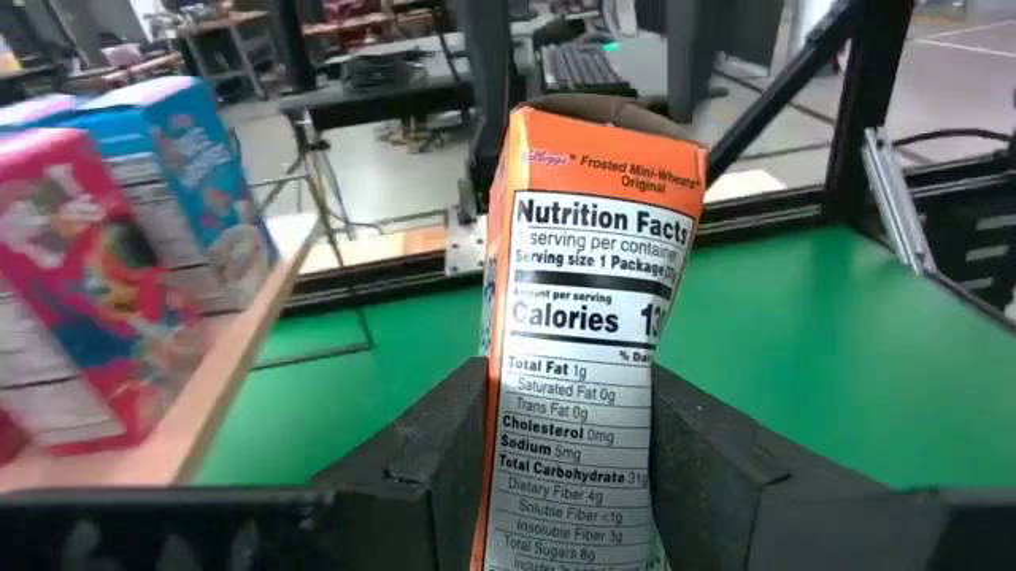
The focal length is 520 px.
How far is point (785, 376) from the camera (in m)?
0.395
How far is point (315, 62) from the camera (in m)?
0.960
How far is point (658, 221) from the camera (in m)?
0.092
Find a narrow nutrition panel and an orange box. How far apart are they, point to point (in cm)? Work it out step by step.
Narrow nutrition panel: at (596, 238), depth ≈ 9.0 cm
Orange box: at (584, 318), depth ≈ 9.0 cm
Offset in the image plane ≈ 1.4 cm
Depth offset = 9.0 - 9.0 = 0.0 cm
Straight-line distance = √(offset in the image plane² + depth offset²) = √(1.4² + 0.0²) = 1.4 cm
